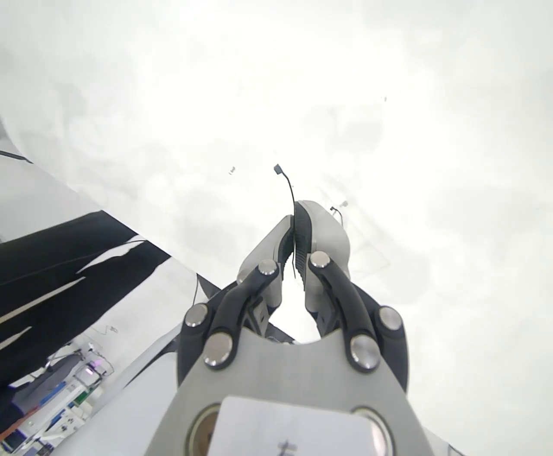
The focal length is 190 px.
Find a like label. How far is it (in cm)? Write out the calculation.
Location: (287, 425)
Opposite edges: (215, 426), (385, 426)
Size in the image = 385 - 215 = 170 px
Real size ≈ 4.0 cm
Distance from the camera = focal length · real size / size in the image = 190 · 4.0 / 170 = 4.5 cm
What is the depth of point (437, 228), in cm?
17.2
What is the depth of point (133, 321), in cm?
222.6
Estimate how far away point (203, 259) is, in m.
0.31
